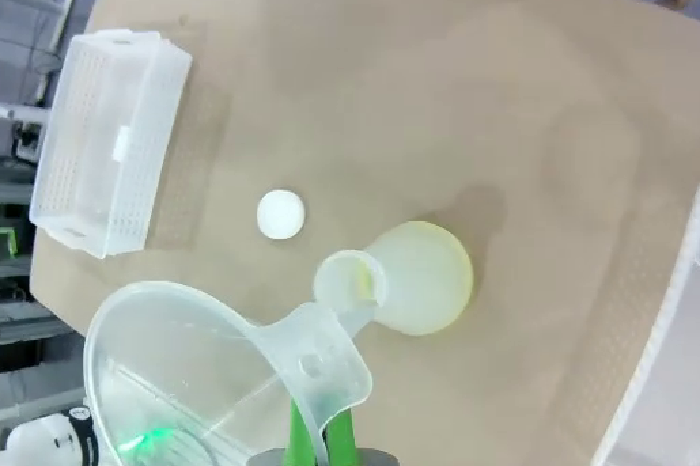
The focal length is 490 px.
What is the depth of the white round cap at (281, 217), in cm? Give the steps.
True size: about 5.3 cm
Endpoints: (281, 190), (281, 239)
Size in the image = 239 - 190 = 49 px
Depth = focal length * true size / size in the image = 490 * 5.3 / 49 = 53.0 cm
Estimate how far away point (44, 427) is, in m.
0.709
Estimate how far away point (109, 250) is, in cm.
58.5
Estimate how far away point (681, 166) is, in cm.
32.8
